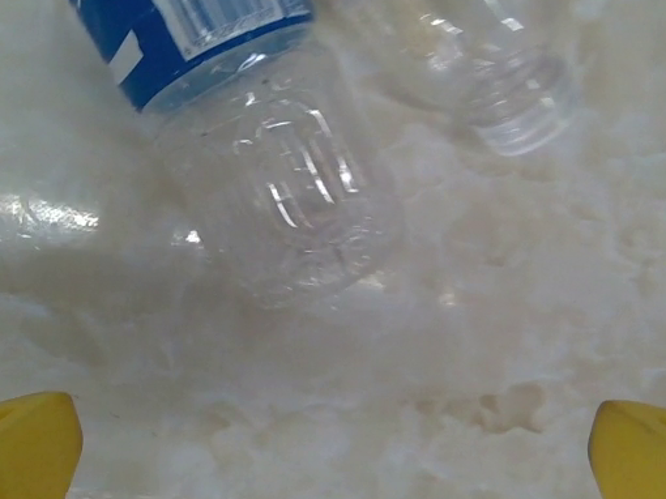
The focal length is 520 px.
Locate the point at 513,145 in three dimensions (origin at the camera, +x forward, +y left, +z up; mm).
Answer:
(200, -71, 41)

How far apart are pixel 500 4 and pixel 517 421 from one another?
0.197 meters

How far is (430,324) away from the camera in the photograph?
23.7cm

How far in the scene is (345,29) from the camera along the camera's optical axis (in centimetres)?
20.5

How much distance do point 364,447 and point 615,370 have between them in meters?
0.152

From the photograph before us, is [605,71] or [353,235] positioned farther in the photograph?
[605,71]

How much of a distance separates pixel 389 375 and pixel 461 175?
0.315 feet

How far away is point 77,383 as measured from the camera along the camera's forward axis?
186mm

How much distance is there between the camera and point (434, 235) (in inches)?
9.13

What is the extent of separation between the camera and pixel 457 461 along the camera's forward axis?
0.252 m

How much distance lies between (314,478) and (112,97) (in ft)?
0.573

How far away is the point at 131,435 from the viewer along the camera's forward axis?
0.641ft

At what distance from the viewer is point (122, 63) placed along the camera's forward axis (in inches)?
5.44

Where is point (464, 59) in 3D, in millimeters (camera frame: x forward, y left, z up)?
(183, -47, 69)

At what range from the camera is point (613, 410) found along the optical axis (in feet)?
0.294

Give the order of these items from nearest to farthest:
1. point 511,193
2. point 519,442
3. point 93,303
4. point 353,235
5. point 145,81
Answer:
point 145,81 → point 93,303 → point 353,235 → point 511,193 → point 519,442

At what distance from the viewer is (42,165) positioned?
174 mm

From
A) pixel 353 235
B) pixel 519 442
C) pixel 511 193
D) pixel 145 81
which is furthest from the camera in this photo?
pixel 519 442

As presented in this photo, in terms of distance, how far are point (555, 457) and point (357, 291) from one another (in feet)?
0.499

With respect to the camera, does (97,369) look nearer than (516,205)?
Yes

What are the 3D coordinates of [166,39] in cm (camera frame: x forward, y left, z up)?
(12.8, 4.2, 5.3)

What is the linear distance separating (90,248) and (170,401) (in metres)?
0.066

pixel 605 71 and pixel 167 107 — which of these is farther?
pixel 605 71
